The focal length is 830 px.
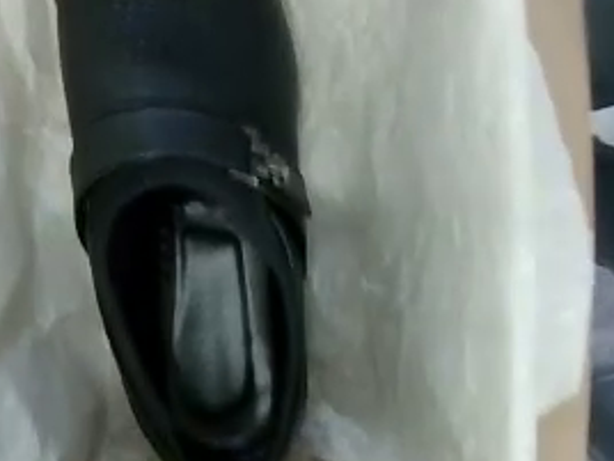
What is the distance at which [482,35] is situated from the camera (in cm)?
24.0

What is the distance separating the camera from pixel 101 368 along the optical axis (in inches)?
14.28

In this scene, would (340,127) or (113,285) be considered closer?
(113,285)

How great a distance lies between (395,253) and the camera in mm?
343

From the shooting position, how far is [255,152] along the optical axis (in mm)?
285

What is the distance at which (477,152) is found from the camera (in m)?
0.248

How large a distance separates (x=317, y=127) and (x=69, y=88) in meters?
0.112

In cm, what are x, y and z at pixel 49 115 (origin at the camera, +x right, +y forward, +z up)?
(-11.2, 35.2, 5.2)

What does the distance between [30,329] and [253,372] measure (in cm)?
10.3

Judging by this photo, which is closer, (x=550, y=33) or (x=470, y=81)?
(x=470, y=81)

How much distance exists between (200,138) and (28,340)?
11.9 centimetres

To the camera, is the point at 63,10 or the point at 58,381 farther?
the point at 58,381

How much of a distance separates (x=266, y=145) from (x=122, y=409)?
5.77 inches

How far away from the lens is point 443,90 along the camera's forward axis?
0.262 meters

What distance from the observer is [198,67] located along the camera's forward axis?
0.284 meters

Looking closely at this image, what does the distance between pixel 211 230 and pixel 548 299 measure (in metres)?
0.145

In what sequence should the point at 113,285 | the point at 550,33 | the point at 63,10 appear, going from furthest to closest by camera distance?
the point at 550,33, the point at 63,10, the point at 113,285

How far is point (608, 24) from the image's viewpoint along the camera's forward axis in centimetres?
64.4

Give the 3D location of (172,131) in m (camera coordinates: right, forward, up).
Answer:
(-0.044, 0.270, 0.033)

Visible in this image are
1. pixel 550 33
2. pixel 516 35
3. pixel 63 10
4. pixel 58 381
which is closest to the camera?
pixel 516 35

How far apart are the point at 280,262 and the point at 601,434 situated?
3.253 feet

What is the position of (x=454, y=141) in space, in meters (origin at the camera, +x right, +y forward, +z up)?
(0.047, 0.261, 0.029)

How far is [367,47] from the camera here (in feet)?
1.163
